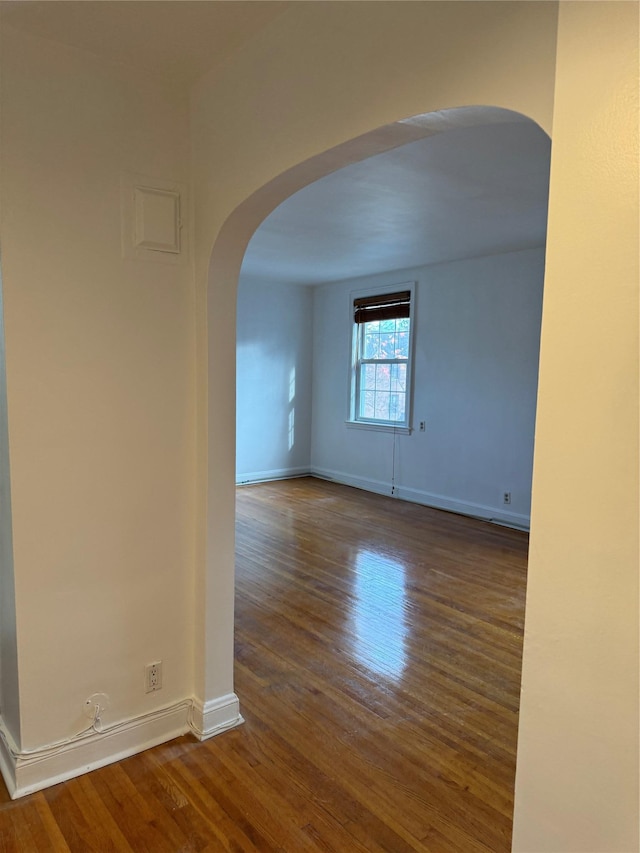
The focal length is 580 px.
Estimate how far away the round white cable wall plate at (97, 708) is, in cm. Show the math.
Endpoints: (98, 693), (98, 721)
Real span ≈ 10.4 cm
Span in the image = 721 - 693 = 28 px
Distance from the camera = focal length * real span / span in the image = 580 * 10.4 / 28 = 215.4 cm
